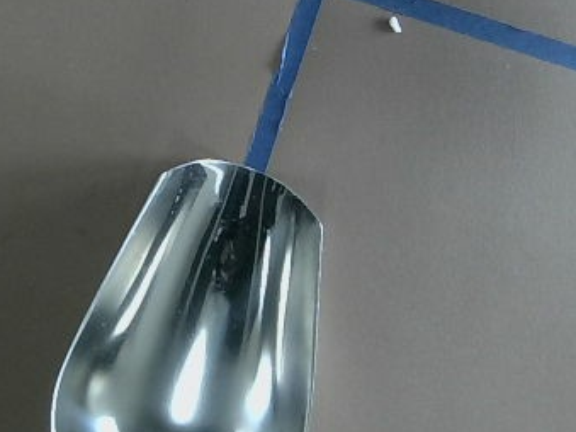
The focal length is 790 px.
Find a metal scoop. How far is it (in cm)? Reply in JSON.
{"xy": [182, 400], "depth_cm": 31.5}
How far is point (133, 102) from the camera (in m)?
0.343
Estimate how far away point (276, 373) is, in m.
0.317
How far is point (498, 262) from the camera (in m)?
0.342
